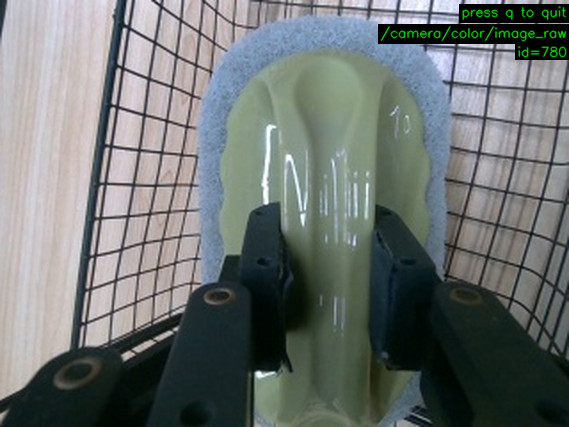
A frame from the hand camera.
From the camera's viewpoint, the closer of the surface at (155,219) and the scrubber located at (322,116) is the scrubber located at (322,116).
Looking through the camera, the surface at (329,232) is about 8.5 cm away.
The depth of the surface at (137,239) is 22.2 cm.
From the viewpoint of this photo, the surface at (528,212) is 14.8 cm away.
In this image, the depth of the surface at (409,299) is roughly 7.6 cm.
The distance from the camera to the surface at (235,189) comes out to 10.6 cm.
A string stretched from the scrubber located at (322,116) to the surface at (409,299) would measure 4.3 cm.
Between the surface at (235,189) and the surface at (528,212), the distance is 11.5 cm.
